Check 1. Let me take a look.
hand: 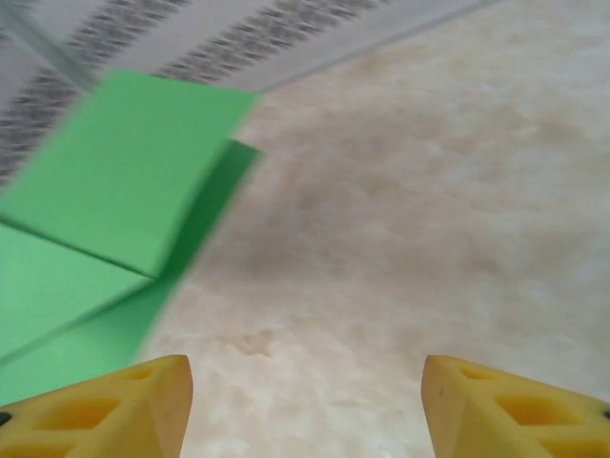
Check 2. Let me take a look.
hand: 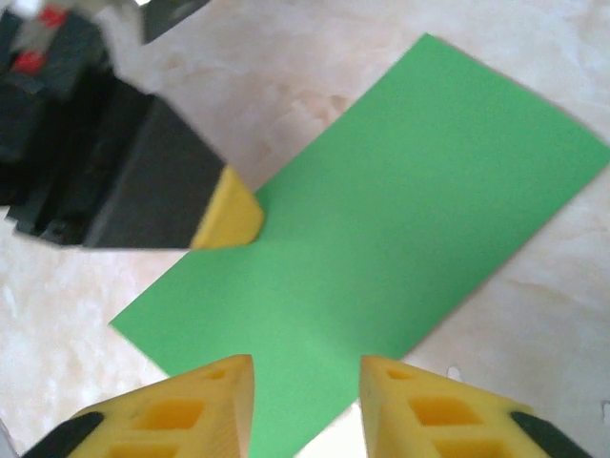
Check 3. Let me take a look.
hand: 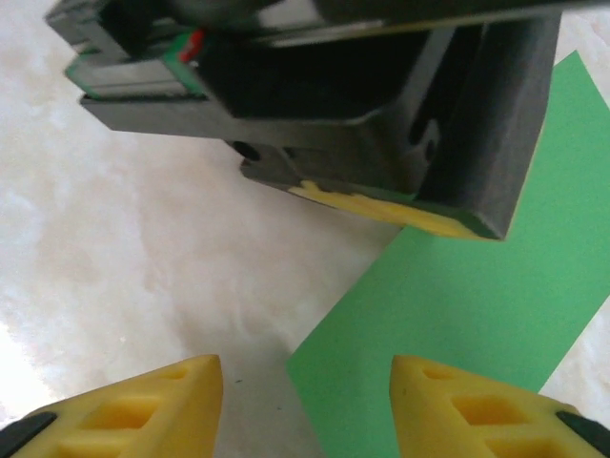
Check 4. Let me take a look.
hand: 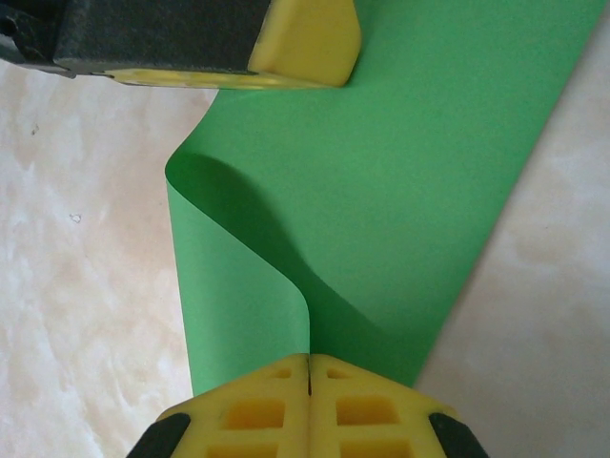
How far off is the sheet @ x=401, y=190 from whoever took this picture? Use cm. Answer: 9.7
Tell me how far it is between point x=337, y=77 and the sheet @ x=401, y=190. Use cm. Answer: 3.5
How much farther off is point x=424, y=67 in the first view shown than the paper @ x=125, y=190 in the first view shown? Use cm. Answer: 28.0
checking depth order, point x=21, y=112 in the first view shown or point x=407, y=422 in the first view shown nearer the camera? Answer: point x=407, y=422 in the first view shown
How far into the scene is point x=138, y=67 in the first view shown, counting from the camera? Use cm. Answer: 74.2
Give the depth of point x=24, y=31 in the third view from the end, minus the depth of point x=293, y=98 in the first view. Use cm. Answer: -49.2
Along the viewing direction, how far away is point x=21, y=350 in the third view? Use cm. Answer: 11.3
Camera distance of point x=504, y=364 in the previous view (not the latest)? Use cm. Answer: 14.2
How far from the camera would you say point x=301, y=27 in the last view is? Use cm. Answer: 8.0
